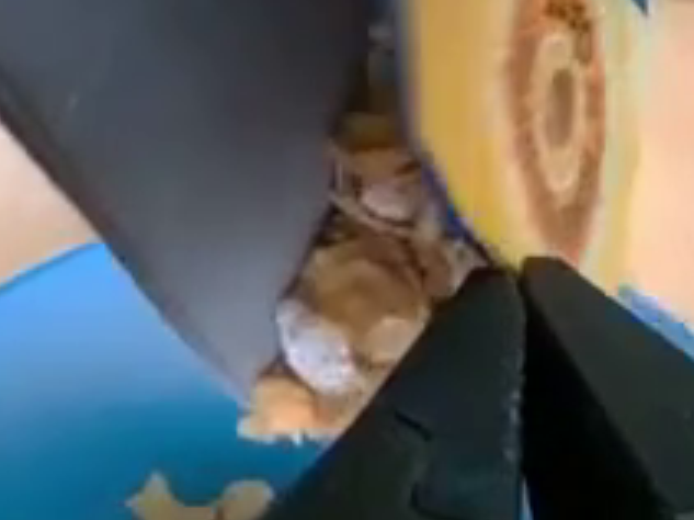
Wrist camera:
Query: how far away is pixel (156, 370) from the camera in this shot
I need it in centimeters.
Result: 23.2 centimetres
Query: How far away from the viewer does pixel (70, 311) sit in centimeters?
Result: 21.8 centimetres
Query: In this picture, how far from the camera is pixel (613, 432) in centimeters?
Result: 7.0 centimetres
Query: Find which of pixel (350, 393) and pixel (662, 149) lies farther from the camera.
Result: pixel (662, 149)
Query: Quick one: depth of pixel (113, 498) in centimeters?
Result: 23.1 centimetres
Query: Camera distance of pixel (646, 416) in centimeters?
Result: 7.2 centimetres
